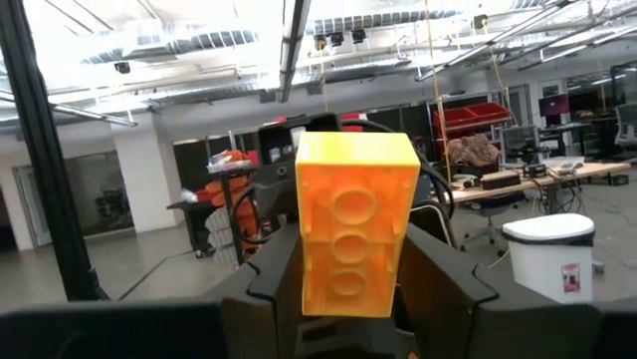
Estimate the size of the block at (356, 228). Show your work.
True size ~ 6.0 cm
Edges: (355, 316), (358, 132)
Apparent size = sqrt((358 - 355)**2 + (316 - 132)**2) = 184 px
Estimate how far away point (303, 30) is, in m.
2.787
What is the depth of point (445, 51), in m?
4.954
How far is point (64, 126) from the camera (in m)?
4.893
